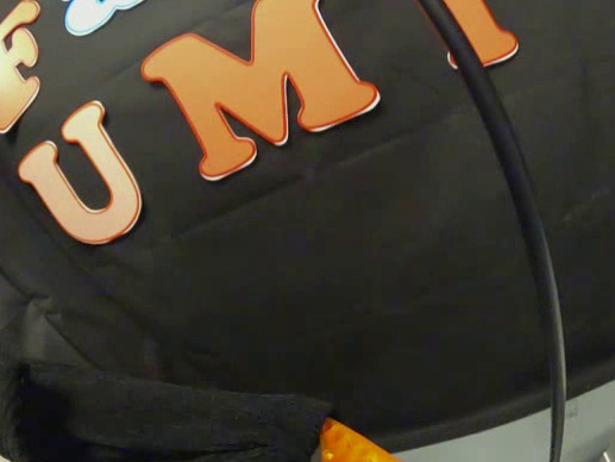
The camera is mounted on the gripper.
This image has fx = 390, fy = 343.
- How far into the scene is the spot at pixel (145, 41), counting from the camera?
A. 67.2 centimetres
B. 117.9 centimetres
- A
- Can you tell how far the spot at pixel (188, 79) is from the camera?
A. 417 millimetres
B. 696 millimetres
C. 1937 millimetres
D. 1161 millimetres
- B
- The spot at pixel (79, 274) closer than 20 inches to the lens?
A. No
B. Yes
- A
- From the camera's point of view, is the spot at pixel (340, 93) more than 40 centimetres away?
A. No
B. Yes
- B
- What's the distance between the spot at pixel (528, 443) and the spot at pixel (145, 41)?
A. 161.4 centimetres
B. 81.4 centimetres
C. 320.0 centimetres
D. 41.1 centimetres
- A
